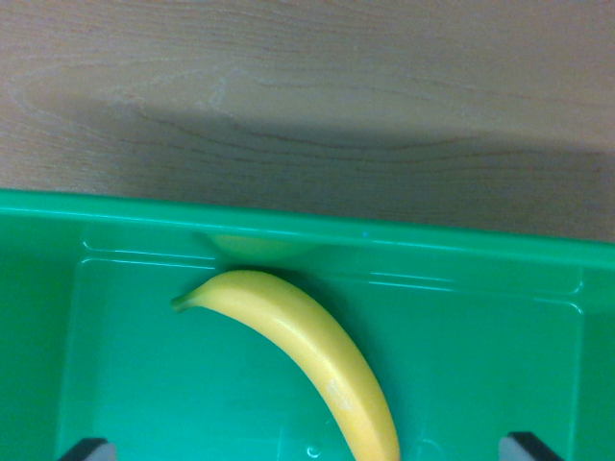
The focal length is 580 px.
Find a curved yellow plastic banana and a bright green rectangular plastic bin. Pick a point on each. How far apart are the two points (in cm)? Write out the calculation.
Curved yellow plastic banana: at (255, 298), depth ≈ 36.7 cm
Bright green rectangular plastic bin: at (483, 330), depth ≈ 40.0 cm
Difference in the image plane ≈ 15.4 cm
Depth difference = 40.0 - 36.7 = 3.3 cm
Total distance = sqrt(difference in the image plane^2 + depth difference^2) = sqrt(15.4^2 + 3.3^2) = 15.7 cm
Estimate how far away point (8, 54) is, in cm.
41.2
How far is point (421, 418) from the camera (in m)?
0.40
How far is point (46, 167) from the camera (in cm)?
41.0
